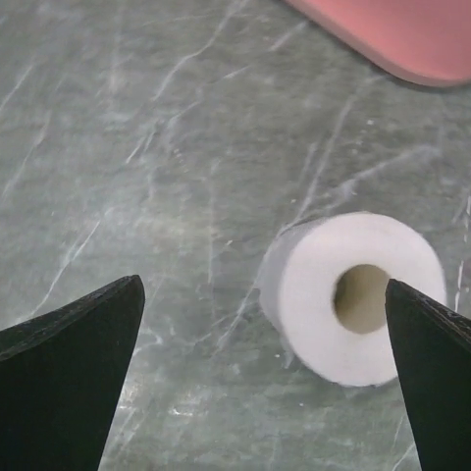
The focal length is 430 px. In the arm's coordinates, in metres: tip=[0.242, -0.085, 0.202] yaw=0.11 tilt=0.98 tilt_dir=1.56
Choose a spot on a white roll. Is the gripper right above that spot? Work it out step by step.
White roll: pixel (332, 262)
Going straight down, the gripper lands at: (230, 278)
Offset right in the picture ≈ 0.052 m
Offset up in the picture ≈ 0.011 m
Picture right, in the arm's axes = (cos(yaw), sin(yaw)) = (cos(0.11), sin(0.11)) = (0.994, 0.110)
Picture up, in the arm's axes = (-sin(yaw), cos(yaw)) = (-0.110, 0.994)
Move = offset right × picture right + offset up × picture up = 0.052 × (0.994, 0.110) + 0.011 × (-0.110, 0.994) = (0.050, 0.017) m
Goal = tip + move = (0.242, -0.085) + (0.050, 0.017) = (0.292, -0.068) m
Length of the move = √(0.050² + 0.017²) = 0.053 m
Lined up (within 0.02 m)? 0.053 ≥ 0.02, so no
